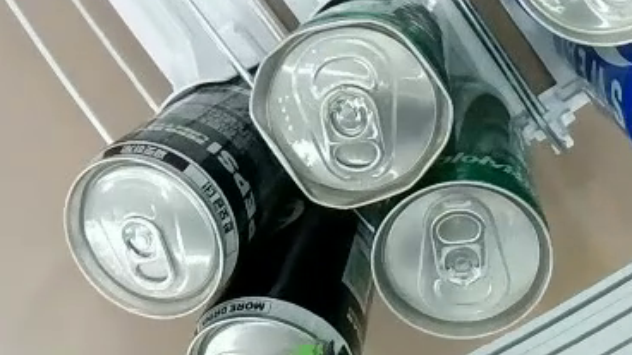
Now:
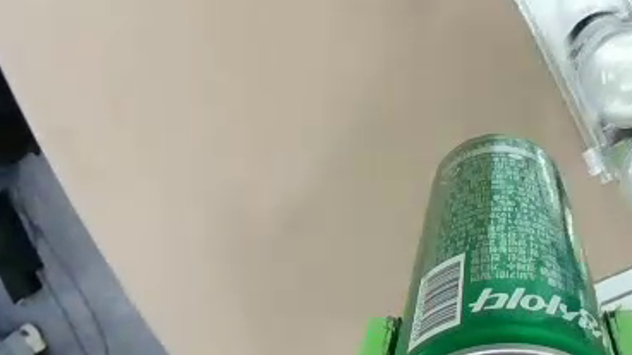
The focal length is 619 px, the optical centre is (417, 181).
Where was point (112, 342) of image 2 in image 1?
out of view
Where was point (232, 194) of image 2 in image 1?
out of view
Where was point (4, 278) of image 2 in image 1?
out of view
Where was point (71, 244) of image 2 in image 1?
out of view
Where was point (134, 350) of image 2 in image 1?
out of view
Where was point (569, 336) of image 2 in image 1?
on the gripper
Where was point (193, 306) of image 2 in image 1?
out of view
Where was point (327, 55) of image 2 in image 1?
out of view
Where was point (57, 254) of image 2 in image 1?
out of view
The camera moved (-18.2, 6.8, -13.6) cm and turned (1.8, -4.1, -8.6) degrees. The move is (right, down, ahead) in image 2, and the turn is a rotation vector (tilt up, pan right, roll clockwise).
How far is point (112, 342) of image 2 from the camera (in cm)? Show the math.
Same point in image 1: out of view, so can't triangulate
Estimated depth ≈ 181.8 cm
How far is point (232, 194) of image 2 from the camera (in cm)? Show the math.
Same point in image 1: out of view, so can't triangulate
Estimated depth ≈ 54.4 cm
